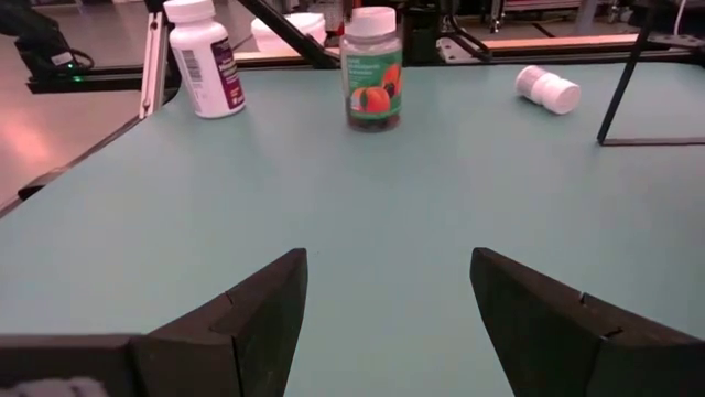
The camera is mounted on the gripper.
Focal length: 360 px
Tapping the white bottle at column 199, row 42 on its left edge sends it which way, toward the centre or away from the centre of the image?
toward the centre
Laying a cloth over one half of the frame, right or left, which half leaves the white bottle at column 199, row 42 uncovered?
right
